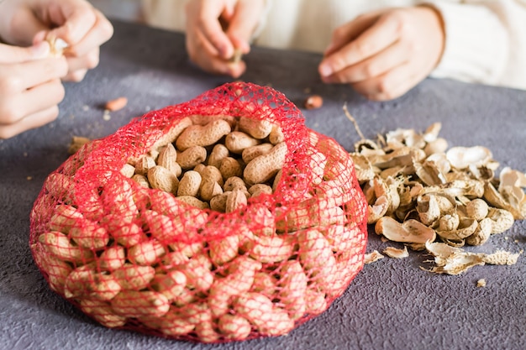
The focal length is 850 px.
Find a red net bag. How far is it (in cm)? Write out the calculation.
Pixel: (203, 222)
Edge pixels: (32, 239), (365, 204)
Apparent span = sqrt((365 - 32)**2 + (239 - 204)**2) = 335 px
Physical span ~ 24.0 cm
Distance from the camera = focal length * physical span / apparent span = 850 * 24.0 / 335 = 60.9 cm
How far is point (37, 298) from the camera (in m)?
0.627
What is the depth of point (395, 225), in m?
0.687
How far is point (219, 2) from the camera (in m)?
0.900
